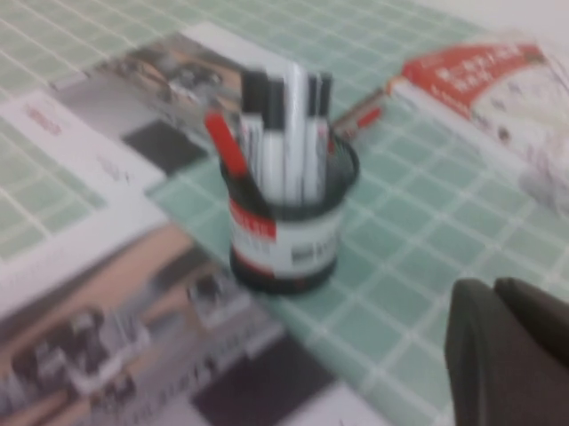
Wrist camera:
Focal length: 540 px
Compute the depth of the markers at (288, 134) in camera coordinates. Round it.
0.33 meters
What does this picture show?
It shows a blurry view of a holder full of pens or markers on a surface with printed sheets, with part of a dark gripper at the edge.
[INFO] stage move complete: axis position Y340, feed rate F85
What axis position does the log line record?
Y340
If I'm looking through this camera, how far away is pixel (116, 145)? Round it.
0.50 meters
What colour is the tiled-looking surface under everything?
It is a pale green with lighter lines.
What is the true 3D distance from pixel (397, 55) to pixel (52, 405)? Round it.
0.53 meters
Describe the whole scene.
A small round holder filled with upright pens or markers stands near the middle of a pale surface with a grid pattern. Printed sheets with pictures lie around it, and a reddish patterned item is at the upper right. Part of a dark gripper shows at the lower right, and the photo is quite blurry.
